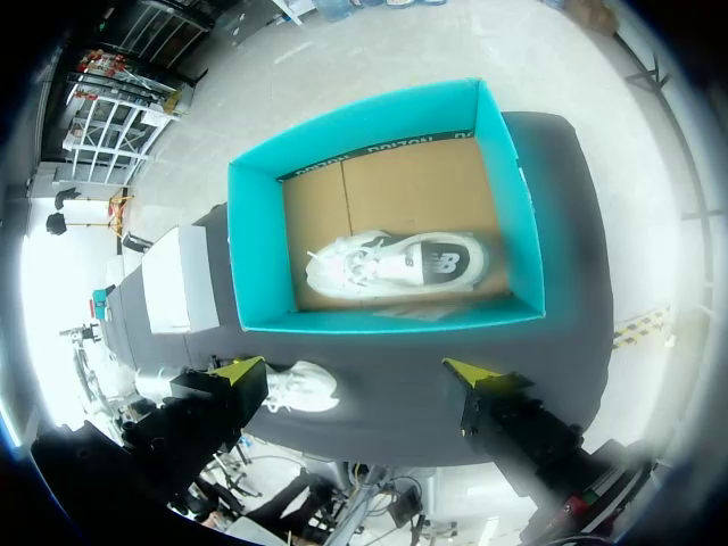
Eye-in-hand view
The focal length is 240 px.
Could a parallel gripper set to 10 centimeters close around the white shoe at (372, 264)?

yes

